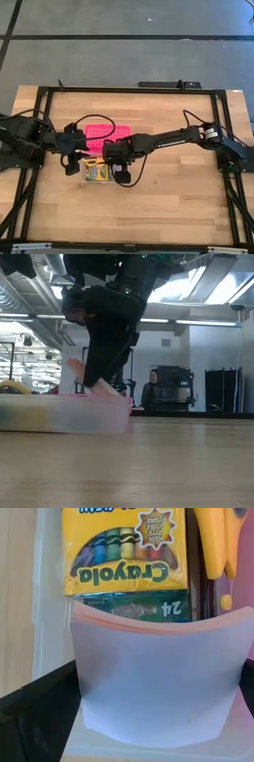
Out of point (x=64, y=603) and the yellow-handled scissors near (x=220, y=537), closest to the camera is the yellow-handled scissors near (x=220, y=537).
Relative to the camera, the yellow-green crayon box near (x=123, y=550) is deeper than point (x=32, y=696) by 5 cm.
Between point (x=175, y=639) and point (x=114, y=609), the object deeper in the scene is point (x=114, y=609).
